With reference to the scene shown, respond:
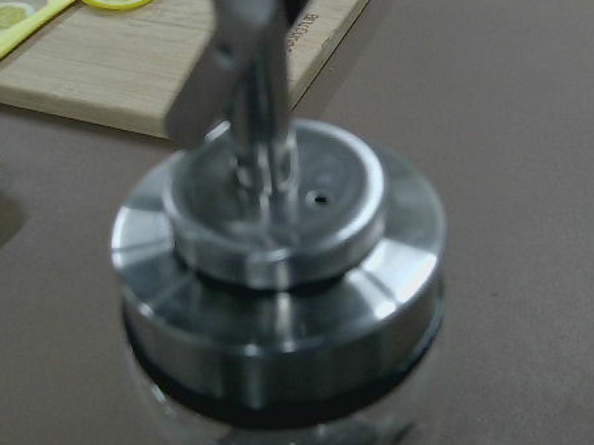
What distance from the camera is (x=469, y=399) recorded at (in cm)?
24.5

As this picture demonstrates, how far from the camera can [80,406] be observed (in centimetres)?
25.5

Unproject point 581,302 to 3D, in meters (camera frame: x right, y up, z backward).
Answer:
(0.131, -0.037, -0.275)

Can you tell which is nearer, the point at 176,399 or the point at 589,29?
the point at 176,399

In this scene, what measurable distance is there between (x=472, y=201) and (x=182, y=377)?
23.3 centimetres

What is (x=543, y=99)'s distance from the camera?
391 millimetres

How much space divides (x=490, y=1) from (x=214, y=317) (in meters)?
0.455

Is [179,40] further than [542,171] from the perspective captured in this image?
Yes

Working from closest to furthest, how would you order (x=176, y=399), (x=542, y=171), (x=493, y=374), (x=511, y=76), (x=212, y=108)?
1. (x=212, y=108)
2. (x=176, y=399)
3. (x=493, y=374)
4. (x=542, y=171)
5. (x=511, y=76)

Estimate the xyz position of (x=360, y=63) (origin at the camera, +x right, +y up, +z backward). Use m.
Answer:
(0.046, 0.115, -0.436)

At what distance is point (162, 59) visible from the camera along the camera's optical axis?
0.424m

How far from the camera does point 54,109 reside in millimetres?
407

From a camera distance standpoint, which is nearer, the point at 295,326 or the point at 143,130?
the point at 295,326

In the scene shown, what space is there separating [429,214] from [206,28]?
0.344 m

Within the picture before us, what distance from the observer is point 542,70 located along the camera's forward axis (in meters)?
0.415

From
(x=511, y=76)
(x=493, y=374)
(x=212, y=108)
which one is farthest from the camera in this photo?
(x=511, y=76)

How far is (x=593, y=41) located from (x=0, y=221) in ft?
1.367

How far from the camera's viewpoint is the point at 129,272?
13.4cm

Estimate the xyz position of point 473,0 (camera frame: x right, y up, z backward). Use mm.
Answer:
(146, 184, -495)

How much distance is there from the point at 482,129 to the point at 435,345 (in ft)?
0.541

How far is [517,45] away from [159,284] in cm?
39.2

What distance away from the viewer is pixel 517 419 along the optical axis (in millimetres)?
238

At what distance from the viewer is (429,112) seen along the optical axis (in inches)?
15.27
